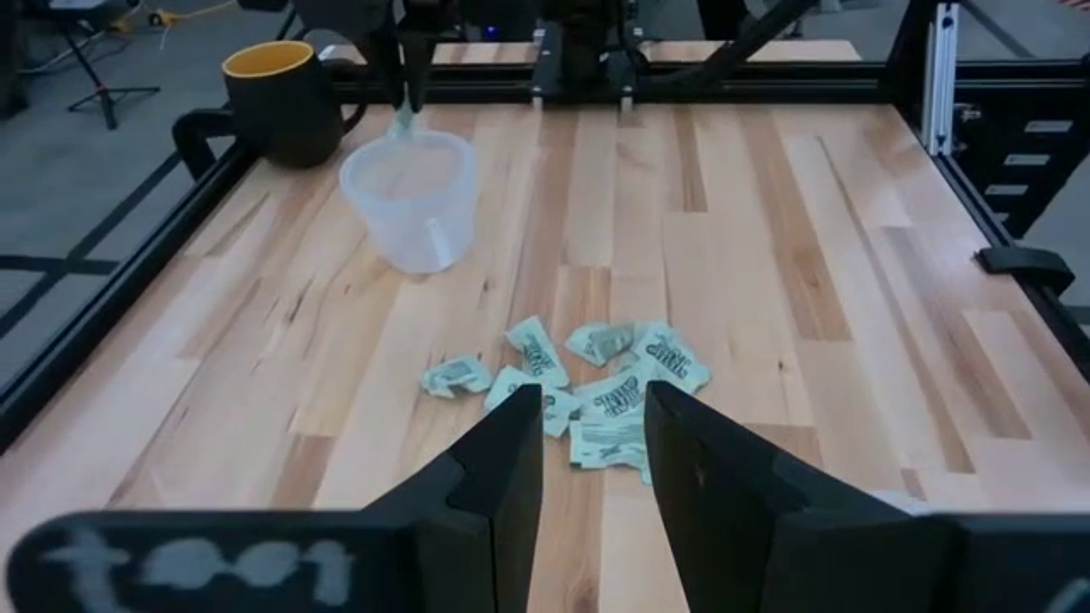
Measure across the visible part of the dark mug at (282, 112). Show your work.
Physical size ≈ 12.0 cm
Edge pixels: (263, 155), (311, 48)
Size in pixels = √((311 - 263)² + (155 - 48)²) = 117 px
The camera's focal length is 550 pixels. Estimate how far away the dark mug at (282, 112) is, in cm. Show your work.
Depth = focal length · physical size / size in pixels = 550 · 12.0 / 117 = 56.4 cm
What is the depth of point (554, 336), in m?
0.417
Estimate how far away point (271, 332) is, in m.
0.431
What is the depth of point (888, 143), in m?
0.588
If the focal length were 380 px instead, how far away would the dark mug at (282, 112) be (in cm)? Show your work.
Depth = focal length · physical size / size in pixels = 380 · 12.0 / 117 = 39.0 cm
